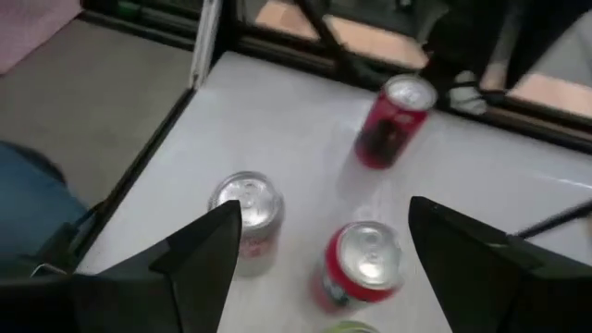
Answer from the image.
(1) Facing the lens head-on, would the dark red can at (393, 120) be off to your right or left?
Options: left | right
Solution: left
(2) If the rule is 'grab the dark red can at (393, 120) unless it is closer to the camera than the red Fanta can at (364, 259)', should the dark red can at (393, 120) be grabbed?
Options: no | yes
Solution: yes
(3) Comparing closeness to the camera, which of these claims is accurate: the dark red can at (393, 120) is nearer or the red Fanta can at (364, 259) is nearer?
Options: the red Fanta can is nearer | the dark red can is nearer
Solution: the red Fanta can is nearer
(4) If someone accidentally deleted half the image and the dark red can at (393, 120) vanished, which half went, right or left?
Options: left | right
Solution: right
